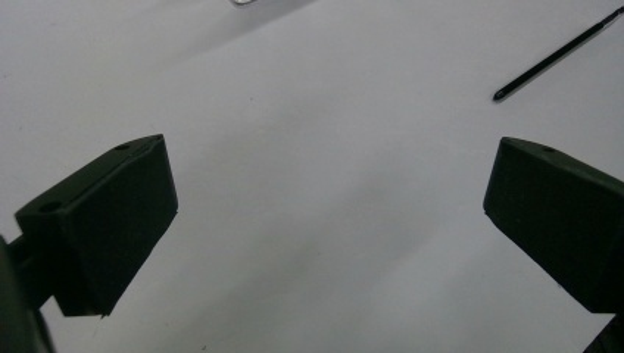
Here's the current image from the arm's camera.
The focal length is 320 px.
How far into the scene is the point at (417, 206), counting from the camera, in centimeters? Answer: 16.9 cm.
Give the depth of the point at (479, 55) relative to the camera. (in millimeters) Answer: 222 mm.
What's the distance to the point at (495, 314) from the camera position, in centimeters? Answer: 14.5 cm.
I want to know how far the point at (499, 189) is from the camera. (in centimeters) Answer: 8.7 cm.
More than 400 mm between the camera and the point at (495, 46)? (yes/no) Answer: No.
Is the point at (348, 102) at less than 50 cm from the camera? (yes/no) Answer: Yes.
